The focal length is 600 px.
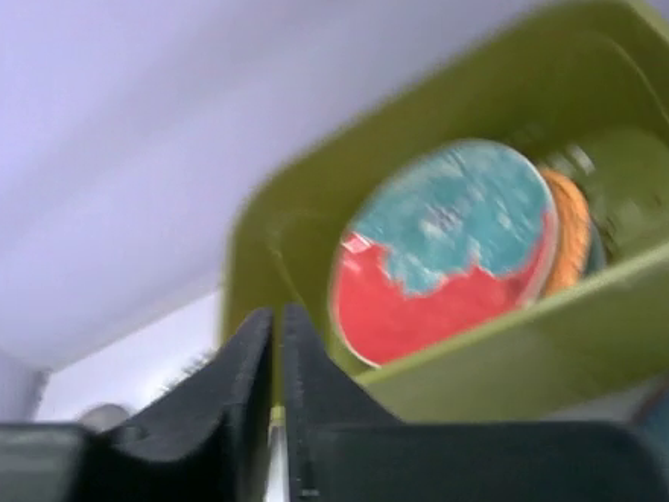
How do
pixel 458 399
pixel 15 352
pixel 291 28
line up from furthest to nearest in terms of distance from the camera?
1. pixel 15 352
2. pixel 291 28
3. pixel 458 399

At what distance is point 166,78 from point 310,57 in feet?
0.52

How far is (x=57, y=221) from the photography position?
790mm

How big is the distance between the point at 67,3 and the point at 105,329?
54.4 cm

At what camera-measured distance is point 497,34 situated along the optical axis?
0.49 meters

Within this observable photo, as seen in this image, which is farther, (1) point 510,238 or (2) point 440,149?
(2) point 440,149

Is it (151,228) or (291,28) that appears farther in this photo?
(151,228)

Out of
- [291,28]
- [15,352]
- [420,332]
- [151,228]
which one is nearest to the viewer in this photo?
[420,332]

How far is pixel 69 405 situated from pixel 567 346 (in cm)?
78.4

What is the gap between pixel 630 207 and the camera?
495 mm

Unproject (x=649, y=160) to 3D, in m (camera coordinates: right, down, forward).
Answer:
(0.260, -0.075, 0.507)

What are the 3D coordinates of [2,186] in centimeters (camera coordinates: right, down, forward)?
(-42.8, -8.3, 74.5)

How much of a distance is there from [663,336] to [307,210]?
333 mm

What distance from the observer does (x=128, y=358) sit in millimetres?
872

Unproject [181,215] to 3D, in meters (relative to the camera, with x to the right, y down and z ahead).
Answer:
(-0.202, -0.047, 0.784)

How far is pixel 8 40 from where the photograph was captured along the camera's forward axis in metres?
0.60

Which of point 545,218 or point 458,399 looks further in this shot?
point 545,218

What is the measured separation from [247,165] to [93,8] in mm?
241

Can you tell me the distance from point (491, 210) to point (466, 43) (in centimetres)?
21.8

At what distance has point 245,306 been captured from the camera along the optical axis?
512 millimetres

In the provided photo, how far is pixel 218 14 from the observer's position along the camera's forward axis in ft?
1.94

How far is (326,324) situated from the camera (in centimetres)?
59.6

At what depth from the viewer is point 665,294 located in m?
0.33
